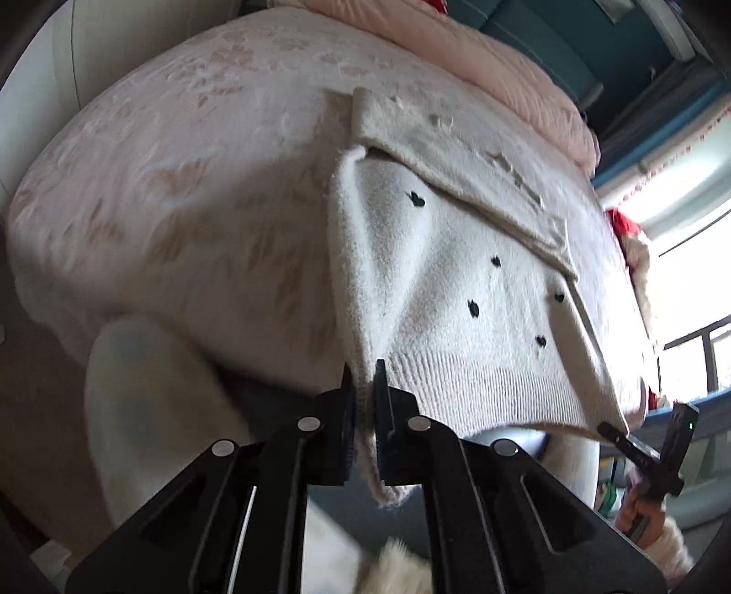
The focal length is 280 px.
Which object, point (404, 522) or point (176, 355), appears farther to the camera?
point (404, 522)

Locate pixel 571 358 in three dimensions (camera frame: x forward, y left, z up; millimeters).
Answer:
(316, -292, -86)

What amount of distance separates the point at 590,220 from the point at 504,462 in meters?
1.249

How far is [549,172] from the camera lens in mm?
766

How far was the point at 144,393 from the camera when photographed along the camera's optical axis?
0.137 metres

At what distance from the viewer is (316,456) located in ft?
0.219

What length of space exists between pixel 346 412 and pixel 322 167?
0.284m

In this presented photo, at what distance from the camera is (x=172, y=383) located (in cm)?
15.6

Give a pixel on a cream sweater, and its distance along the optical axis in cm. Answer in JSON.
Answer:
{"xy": [457, 293], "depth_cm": 25.8}

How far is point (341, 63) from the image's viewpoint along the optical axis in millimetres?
433

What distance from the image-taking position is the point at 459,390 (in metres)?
0.203

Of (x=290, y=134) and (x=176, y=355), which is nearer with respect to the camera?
(x=176, y=355)

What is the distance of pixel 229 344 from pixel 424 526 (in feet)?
0.798

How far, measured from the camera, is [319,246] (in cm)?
25.6

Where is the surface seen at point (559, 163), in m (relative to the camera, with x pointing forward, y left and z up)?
(0.944, -0.875, 0.608)

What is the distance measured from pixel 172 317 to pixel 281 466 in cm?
17.7

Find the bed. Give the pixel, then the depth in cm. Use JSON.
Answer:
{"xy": [183, 183], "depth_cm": 21.3}

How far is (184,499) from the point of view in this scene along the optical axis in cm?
4.4

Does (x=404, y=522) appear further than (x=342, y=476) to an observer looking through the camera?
Yes
